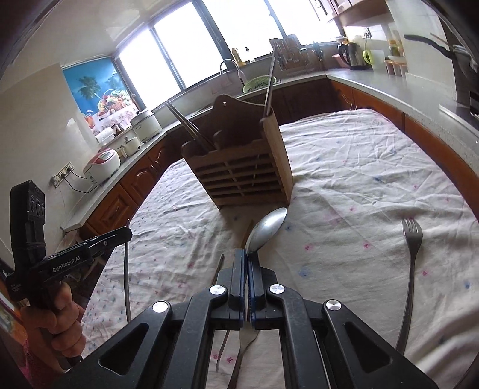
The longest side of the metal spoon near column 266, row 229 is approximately 37mm.
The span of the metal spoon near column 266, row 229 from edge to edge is 12mm.
